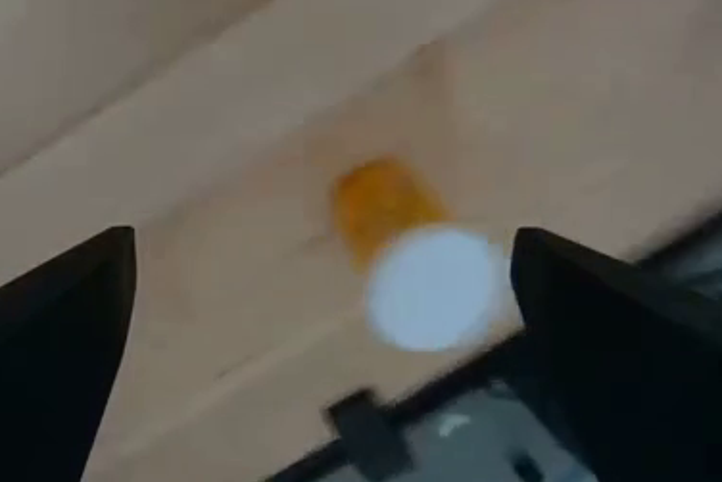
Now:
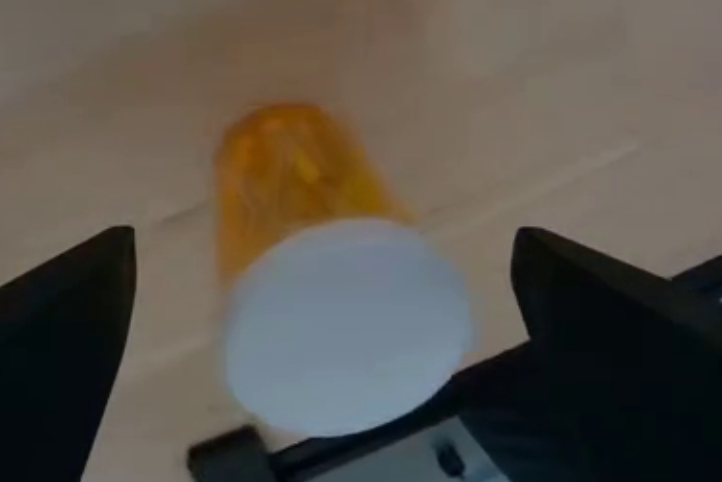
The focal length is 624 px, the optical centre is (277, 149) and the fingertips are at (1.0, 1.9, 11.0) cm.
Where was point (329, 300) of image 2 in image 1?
[421, 271]
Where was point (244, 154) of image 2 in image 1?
[351, 196]
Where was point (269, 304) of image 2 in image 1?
[391, 275]
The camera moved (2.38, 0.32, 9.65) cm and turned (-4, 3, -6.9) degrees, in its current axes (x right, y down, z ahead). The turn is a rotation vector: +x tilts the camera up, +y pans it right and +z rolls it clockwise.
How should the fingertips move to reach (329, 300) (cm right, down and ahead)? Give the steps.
Match in image 1: (421, 271)
Lens distortion: small
Without the rotation = (421, 271) rotated by (4, -3, 6.9) degrees = (373, 239)
Shift in y = 239 − 300 = -61 px
Pixels from centre = 239 − 149 = 90 px
Depth = (focal length × move down − pixels from centre × move ahead) ÷ shift = (624 × 0.32 − 90 × 9.65) ÷ (-61) = (199.68 − 868.5) ÷ (-61) = -668.82 ÷ (-61) = 11.0 cm
Right of the camera = (x − centre x) × depth ÷ focal length = (329 − 277) × 11.0 ÷ 624 = 0.9 cm
Down from the camera = (y − centre y) × depth ÷ focal length = (300 − 149) × 11.0 ÷ 624 = 2.7 cm
From the fingertips = (right, down, depth) − fingertips = (0.9, 2.7, 11.0) − (1.0, 1.9, 11.0) = (-0.1, 0.8, 0.0) cm
Between the fingers? yes
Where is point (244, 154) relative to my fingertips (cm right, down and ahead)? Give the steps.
Match in image 1: (351, 196)
Lens distortion: small
Without the rotation = (351, 196) rotated by (4, -3, 6.9) degrees = (314, 159)
Shift in x = 314 − 244 = 70 px
Pixels from centre = 314 − 277 = 37 px
Depth = (focal length × move right − pixels from centre × move ahead) ÷ shift = (624 × 2.38 − 37 × 9.65) ÷ 70 = (1485.12 − 357.05) ÷ 70 = 1128.07 ÷ 70 = 16.1 cm
Right of the camera = (x − centre x) × depth ÷ focal length = (244 − 277) × 16.1 ÷ 624 = -0.9 cm
Down from the camera = (y − centre y) × depth ÷ focal length = (154 − 149) × 16.1 ÷ 624 = 0.1 cm
From the fingertips = (right, down, depth) − fingertips = (-0.9, 0.1, 16.1) − (1.0, 1.9, 11.0) = (-1.9, -1.8, 5.1) cm
Between the fingers? no
